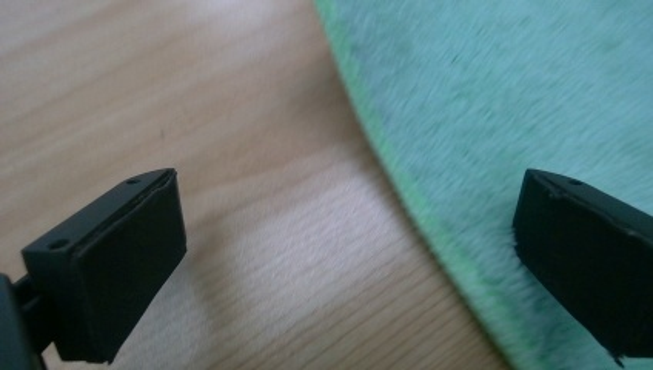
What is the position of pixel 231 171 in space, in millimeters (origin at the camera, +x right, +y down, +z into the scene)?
(-32, -5, 113)

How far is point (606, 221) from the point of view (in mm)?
63

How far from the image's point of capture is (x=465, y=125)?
0.099 m

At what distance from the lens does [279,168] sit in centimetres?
11.2

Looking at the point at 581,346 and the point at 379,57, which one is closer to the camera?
the point at 581,346

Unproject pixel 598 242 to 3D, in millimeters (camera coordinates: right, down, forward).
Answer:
(53, 11, 65)

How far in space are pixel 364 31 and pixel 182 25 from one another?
8.0 centimetres

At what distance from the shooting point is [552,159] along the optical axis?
95mm

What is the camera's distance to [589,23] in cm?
11.7

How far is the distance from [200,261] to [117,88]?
0.258 ft

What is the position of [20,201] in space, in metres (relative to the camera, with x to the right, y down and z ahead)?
(-0.103, 0.005, 0.112)

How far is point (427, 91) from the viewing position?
0.339 feet

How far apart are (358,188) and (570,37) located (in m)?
0.092

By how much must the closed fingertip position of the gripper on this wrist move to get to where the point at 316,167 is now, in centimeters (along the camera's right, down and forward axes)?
(-1.3, -0.8, 0.0)

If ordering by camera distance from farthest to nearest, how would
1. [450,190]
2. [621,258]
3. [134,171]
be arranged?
[134,171], [450,190], [621,258]

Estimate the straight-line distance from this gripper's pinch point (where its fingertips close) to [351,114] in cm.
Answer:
2.6

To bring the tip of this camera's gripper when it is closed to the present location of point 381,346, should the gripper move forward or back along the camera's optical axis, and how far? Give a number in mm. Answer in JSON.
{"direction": "back", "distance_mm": 21}

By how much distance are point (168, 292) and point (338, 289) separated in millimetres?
50

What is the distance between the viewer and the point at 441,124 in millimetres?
100

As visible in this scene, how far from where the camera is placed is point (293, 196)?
4.26 inches

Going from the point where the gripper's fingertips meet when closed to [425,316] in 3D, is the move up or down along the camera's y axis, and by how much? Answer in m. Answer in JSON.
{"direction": "down", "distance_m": 0.035}

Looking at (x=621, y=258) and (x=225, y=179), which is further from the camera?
(x=225, y=179)

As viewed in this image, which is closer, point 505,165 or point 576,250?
point 576,250

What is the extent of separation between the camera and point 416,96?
10.3cm

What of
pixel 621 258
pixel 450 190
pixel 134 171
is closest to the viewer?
pixel 621 258

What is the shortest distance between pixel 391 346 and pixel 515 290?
0.035 meters

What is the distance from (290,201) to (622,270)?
0.268 ft
